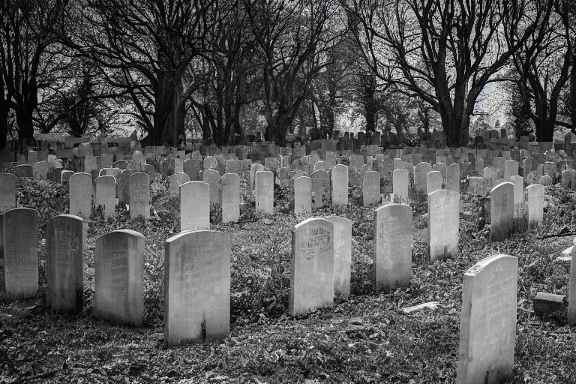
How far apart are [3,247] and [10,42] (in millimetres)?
21299

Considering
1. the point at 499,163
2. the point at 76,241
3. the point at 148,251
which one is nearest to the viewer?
the point at 76,241

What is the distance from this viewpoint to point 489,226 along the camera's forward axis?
10.1 metres

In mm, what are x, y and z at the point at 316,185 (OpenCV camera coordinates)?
(522, -118, 12617)

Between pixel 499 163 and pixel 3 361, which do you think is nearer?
pixel 3 361

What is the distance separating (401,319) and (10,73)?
81.2 ft

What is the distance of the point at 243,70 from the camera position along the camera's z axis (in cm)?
2914

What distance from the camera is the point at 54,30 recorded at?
24.2 meters

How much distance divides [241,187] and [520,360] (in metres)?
9.83

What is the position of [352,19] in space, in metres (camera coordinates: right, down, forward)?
(2.61, -6.96, 27.38)

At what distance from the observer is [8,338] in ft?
17.7

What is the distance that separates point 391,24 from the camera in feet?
97.1

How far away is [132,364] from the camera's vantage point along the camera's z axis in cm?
490

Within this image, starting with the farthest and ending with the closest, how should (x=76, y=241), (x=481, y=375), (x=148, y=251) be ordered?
1. (x=148, y=251)
2. (x=76, y=241)
3. (x=481, y=375)

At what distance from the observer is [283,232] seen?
33.1 ft

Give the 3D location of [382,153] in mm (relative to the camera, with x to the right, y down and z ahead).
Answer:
(3053, -1253, 22047)

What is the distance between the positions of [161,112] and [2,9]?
268 inches

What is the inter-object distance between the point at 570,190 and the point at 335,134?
80.6 ft

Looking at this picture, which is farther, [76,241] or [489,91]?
[489,91]

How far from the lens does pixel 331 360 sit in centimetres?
491

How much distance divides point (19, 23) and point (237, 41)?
845 cm

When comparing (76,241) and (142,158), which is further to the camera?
(142,158)

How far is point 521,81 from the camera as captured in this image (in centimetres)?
3075
